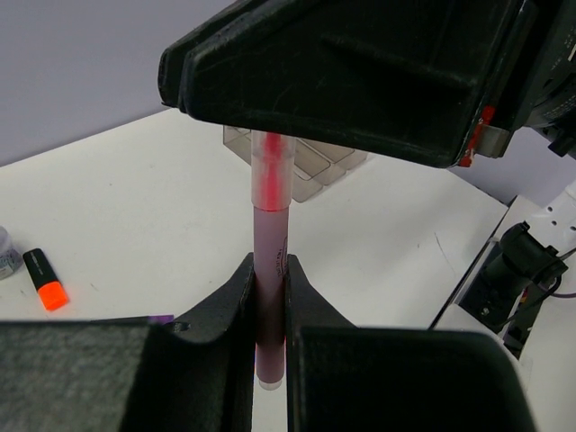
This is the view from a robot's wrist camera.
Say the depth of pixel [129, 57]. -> about 66.8 cm
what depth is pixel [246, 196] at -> about 66.0 cm
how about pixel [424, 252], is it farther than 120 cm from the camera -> no
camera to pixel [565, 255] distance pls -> about 48.1 cm
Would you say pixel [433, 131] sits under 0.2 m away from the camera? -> yes
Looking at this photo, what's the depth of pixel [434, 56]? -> about 9.8 cm
